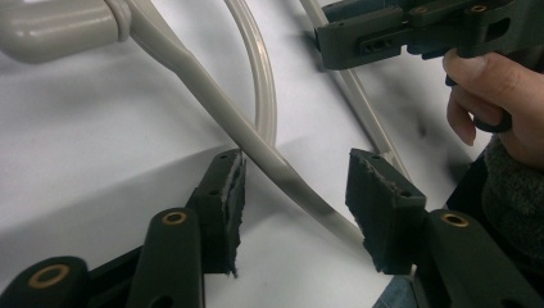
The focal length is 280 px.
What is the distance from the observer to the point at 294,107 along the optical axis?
0.145m

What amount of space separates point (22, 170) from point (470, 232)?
113mm

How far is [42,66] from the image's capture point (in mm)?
84

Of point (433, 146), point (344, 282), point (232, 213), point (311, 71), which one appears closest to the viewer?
point (232, 213)

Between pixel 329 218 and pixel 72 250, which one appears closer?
pixel 72 250

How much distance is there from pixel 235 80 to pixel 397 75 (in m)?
0.157

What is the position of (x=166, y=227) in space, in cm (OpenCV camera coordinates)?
(-2.3, 1.6, 6.1)

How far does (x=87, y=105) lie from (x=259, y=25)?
0.306 feet

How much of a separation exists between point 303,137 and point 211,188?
82mm

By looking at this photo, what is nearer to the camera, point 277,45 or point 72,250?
point 72,250

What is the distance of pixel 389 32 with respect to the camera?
5.31 inches

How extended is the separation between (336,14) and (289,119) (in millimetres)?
72

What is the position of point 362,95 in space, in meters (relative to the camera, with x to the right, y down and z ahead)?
(0.055, -0.036, 0.169)

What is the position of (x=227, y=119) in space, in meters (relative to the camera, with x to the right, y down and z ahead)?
(-0.013, -0.010, 0.083)

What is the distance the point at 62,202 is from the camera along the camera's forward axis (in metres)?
0.078

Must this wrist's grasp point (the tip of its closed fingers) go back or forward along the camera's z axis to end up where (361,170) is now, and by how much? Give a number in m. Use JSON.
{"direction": "back", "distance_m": 0.027}

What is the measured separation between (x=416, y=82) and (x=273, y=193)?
19.2cm

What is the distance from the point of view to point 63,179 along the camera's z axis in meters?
0.080

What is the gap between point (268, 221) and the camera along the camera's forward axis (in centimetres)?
11.8

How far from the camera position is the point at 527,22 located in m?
0.116

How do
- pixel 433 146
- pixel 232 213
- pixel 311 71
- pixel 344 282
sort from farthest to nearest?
1. pixel 433 146
2. pixel 311 71
3. pixel 344 282
4. pixel 232 213

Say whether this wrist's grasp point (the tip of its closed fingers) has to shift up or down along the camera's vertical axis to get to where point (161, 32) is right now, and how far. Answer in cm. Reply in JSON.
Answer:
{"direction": "up", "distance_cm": 3.9}

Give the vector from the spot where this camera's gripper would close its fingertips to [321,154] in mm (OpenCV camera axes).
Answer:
(17, -7, 35)

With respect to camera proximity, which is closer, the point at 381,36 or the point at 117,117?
the point at 117,117

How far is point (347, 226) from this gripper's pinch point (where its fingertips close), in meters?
0.037

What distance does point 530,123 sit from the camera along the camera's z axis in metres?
0.153

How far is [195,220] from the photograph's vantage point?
63mm
